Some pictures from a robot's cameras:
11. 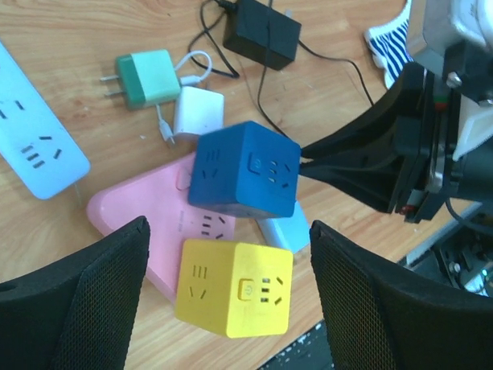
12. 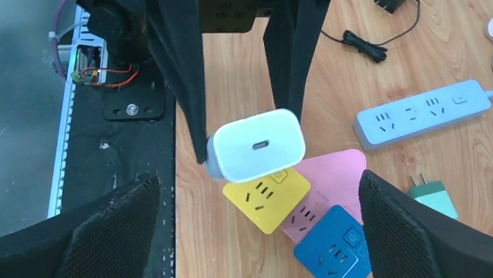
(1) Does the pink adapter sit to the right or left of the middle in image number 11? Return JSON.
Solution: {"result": "left"}
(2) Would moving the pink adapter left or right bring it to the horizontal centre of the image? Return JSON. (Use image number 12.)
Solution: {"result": "left"}
